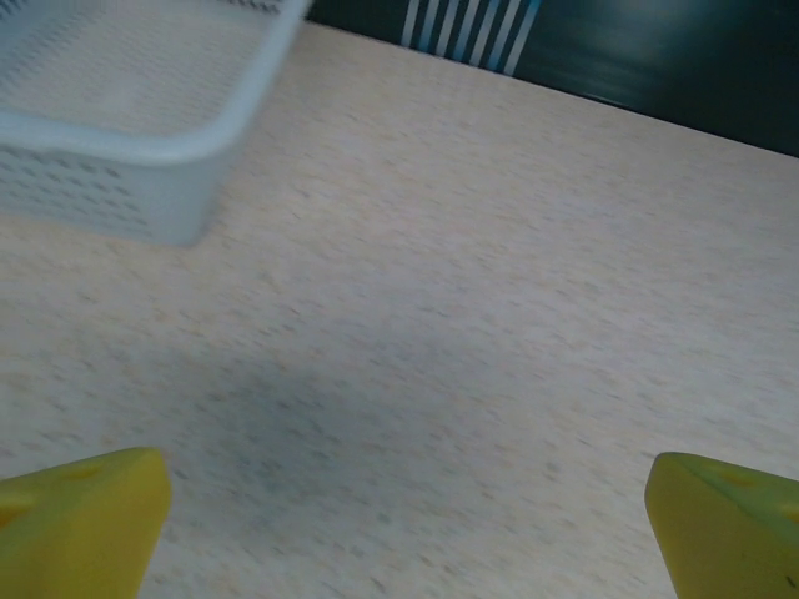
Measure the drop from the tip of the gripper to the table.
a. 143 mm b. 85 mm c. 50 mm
a. 143 mm
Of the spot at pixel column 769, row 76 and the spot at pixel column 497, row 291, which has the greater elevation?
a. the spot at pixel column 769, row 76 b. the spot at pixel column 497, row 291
a. the spot at pixel column 769, row 76
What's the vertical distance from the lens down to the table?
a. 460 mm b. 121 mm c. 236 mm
c. 236 mm
